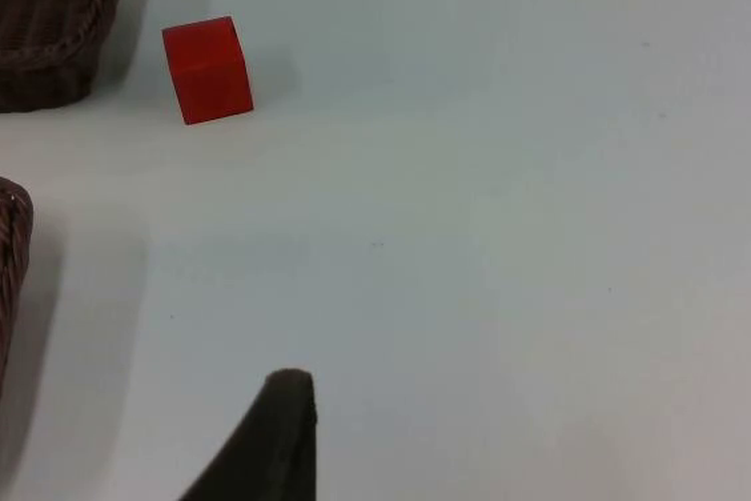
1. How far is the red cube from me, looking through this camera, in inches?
21.1 inches
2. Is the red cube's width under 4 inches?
yes
